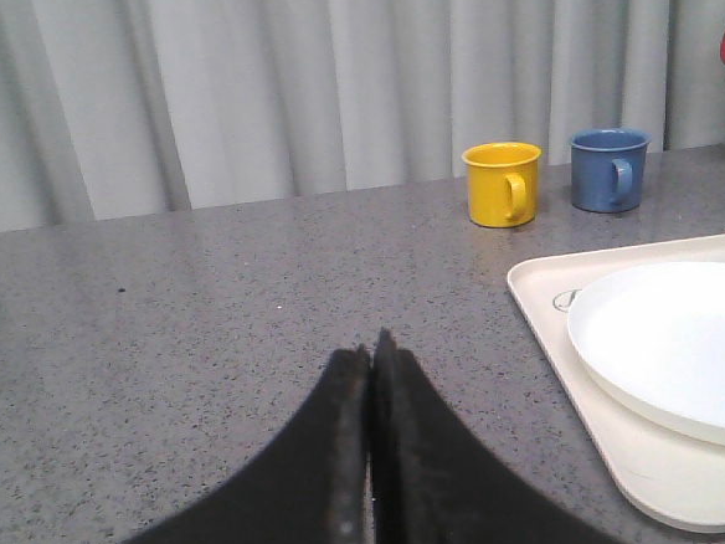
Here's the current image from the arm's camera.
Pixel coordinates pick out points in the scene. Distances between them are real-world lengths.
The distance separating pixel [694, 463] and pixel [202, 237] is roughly 51.3 cm.
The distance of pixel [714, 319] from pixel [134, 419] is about 38.8 cm.
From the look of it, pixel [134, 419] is 39.6 cm from the camera.
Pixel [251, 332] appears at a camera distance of 47.5 cm.
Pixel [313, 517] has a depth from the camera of 6.3 cm.
